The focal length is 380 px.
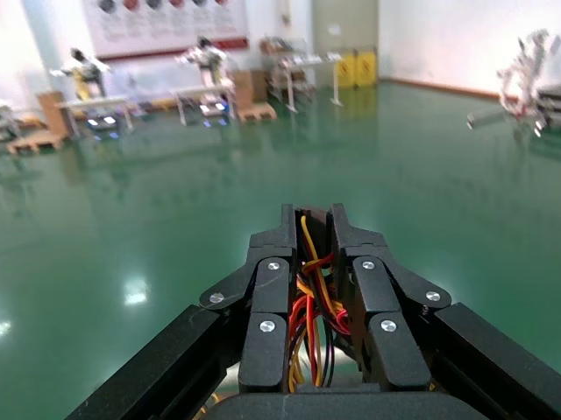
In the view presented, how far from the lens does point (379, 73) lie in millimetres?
7820

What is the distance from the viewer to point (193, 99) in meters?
6.616

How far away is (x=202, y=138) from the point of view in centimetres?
554.0

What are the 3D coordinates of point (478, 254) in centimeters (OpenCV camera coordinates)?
(131.9, 29.5, 251.0)

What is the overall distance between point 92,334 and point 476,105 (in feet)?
20.206

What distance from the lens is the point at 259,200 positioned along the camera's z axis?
3.514 m

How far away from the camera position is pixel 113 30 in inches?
235.37

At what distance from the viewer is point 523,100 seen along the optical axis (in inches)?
200.61

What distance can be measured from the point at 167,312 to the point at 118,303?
350 millimetres

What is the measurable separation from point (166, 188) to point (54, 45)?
3.669 m

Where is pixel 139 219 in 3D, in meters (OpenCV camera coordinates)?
(-1.227, 0.081, 3.359)

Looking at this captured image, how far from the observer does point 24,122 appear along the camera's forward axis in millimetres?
5987

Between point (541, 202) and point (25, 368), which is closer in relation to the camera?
point (25, 368)

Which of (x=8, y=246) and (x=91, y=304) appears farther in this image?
(x=8, y=246)

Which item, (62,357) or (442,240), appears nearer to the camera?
(62,357)

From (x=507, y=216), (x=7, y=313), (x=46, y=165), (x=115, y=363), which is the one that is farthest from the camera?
(x=46, y=165)

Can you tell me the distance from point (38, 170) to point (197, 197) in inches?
100.66

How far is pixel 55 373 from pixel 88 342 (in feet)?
0.690

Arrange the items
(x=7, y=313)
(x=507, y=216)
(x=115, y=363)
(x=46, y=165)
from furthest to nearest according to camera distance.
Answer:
(x=46, y=165)
(x=507, y=216)
(x=7, y=313)
(x=115, y=363)

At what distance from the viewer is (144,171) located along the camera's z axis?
4.483 m

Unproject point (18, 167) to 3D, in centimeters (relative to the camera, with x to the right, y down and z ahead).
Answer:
(-338.8, -55.1, 498.5)

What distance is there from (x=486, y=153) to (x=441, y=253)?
2.198 m

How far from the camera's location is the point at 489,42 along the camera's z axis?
5.522 metres
